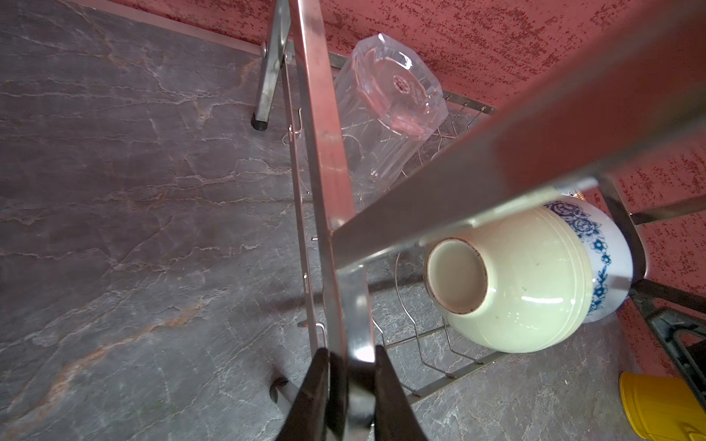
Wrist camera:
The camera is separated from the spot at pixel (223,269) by 20 centimeters.
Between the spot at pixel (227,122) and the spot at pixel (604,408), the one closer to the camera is the spot at pixel (227,122).
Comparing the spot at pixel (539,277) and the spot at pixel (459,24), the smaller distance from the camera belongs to the spot at pixel (539,277).
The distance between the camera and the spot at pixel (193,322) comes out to 18 centimeters.
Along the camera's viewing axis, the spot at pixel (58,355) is 15 centimeters out.
